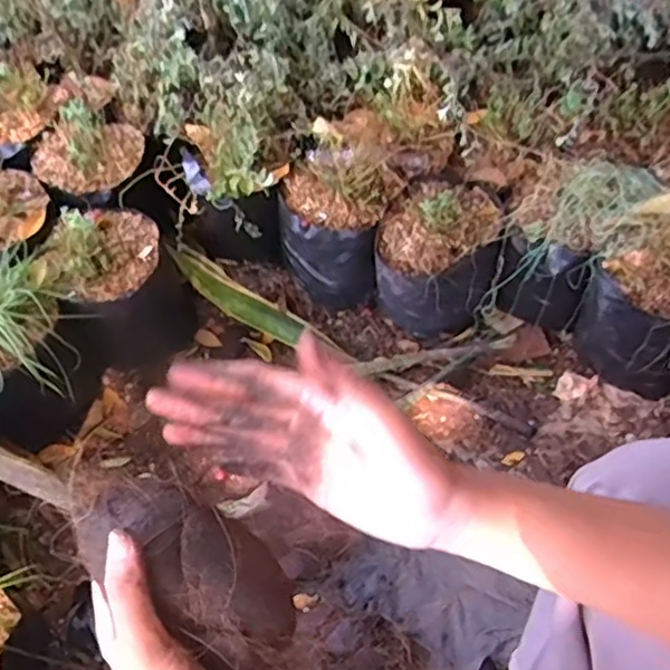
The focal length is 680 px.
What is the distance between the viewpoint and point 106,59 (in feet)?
3.351

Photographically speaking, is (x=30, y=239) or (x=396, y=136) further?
(x=396, y=136)

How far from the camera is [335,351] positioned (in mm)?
926

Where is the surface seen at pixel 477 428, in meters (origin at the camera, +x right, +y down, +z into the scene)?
(0.177, 0.120, 0.851)

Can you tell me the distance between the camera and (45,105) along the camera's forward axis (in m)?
0.976

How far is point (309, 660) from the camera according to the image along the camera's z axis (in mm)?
673

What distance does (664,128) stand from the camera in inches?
34.30

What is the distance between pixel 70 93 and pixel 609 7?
70.1cm

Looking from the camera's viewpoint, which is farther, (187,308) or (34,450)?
(187,308)

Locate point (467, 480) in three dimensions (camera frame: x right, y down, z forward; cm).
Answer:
(5.9, 6.6, 30.2)

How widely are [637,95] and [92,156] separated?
68.0cm

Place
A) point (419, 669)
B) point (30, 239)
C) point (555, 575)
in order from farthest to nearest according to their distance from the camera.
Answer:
point (30, 239), point (419, 669), point (555, 575)

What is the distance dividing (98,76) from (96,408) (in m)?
0.480

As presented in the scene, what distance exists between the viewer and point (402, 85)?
2.832 feet

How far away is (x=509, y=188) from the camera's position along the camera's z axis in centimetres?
84.8

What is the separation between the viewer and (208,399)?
0.320 metres

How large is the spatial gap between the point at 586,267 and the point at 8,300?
2.108 feet

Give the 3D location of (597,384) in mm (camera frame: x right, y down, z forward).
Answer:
(321, 65, 843)

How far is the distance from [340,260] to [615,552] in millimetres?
616

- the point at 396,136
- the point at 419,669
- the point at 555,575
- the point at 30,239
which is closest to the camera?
the point at 555,575

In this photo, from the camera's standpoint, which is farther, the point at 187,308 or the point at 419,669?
the point at 187,308

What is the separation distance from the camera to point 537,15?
0.940 metres

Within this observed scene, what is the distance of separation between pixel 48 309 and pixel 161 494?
0.539m
